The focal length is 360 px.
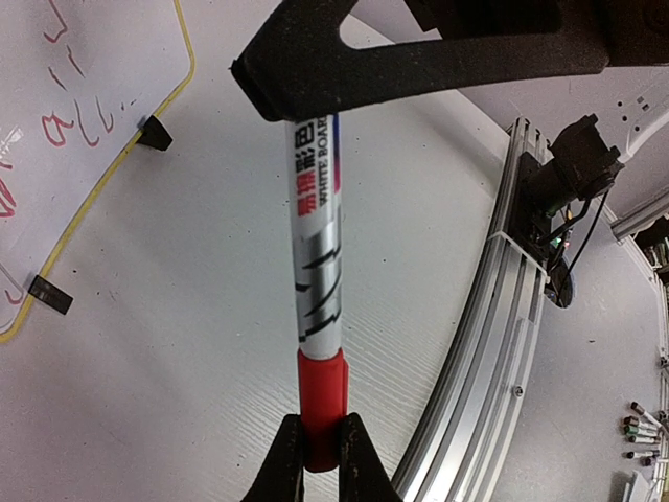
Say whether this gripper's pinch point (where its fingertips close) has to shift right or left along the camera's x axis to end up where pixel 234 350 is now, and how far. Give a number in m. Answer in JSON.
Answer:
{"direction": "left", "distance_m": 0.064}

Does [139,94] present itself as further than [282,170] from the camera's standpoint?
No

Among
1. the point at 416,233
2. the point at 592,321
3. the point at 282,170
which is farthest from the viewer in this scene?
the point at 592,321

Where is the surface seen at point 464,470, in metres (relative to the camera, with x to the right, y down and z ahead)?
(0.117, 0.189, 0.242)

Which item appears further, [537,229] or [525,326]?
[537,229]

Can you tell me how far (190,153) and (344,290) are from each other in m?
0.178

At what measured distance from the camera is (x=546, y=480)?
26.4 cm

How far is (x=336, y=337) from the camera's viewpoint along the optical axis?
76mm

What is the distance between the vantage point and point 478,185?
0.428m

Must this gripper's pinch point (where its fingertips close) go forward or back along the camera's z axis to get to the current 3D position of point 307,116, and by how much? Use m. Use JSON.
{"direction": "back", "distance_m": 0.039}

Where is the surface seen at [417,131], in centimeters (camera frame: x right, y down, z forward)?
(11.7, -14.4, 42.9)

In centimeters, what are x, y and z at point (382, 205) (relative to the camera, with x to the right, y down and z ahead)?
(5.6, -3.8, 34.6)

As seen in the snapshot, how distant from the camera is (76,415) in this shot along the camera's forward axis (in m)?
0.173

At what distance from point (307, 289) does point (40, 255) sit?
0.699ft

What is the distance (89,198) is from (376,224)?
24.9cm

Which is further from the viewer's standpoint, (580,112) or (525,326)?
(580,112)

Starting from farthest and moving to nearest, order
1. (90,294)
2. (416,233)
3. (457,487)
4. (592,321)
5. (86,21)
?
(592,321)
(416,233)
(457,487)
(90,294)
(86,21)

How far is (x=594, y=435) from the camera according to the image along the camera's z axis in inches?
12.40

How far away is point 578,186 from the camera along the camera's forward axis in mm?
342

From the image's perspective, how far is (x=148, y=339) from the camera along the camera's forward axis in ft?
0.707

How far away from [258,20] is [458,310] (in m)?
0.446

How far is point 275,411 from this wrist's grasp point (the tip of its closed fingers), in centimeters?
15.2

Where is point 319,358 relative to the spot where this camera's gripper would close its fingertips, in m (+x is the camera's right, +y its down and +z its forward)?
(-0.002, -0.027, -0.017)

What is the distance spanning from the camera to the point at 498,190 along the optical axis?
444 millimetres

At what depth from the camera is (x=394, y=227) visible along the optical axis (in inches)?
13.40

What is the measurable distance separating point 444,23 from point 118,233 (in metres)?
0.250

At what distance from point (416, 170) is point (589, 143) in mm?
213
